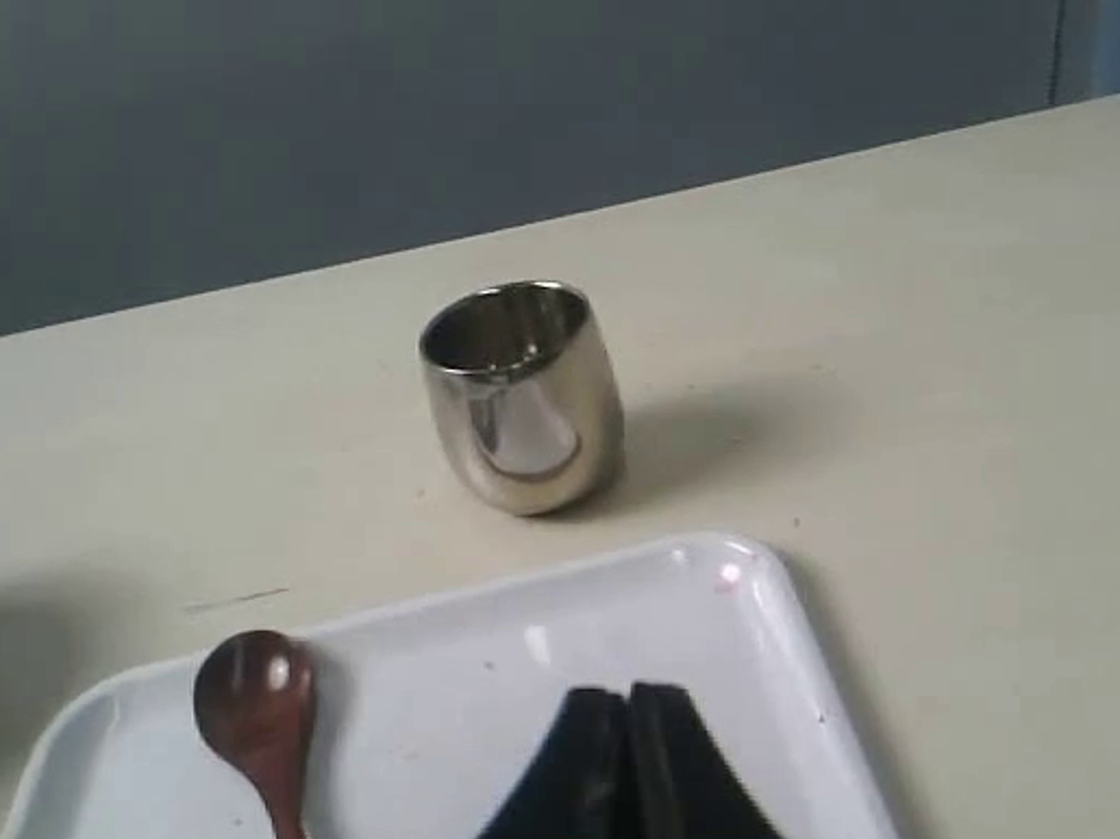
Give me the range from the camera to the white tray. Roughly is fine. Reply in plain English.
Answer: That's 370 millimeters.
Ignore everything else; how wide is the small steel cup? Roughly is fine. Reply in plain English.
Answer: My estimate is 70 millimeters.
How much is the distance from the white tray near (660, 609) to the dark wooden spoon near (268, 761)? Roughly is fine. Reply in plain English.
Answer: Around 135 millimeters, point to point.
Depth of the small steel cup from the viewer? Roughly is fine. Reply in plain English.
Answer: Depth: 381 millimeters.
